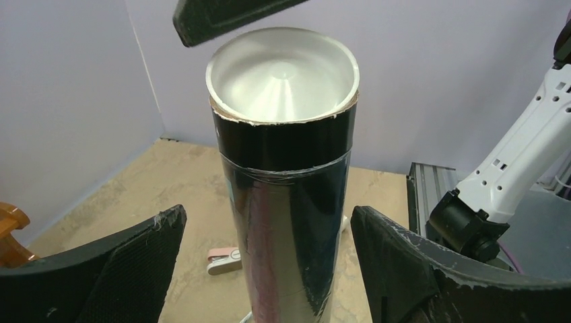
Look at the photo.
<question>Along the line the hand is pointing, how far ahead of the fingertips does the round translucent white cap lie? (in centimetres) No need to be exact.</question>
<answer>4</answer>
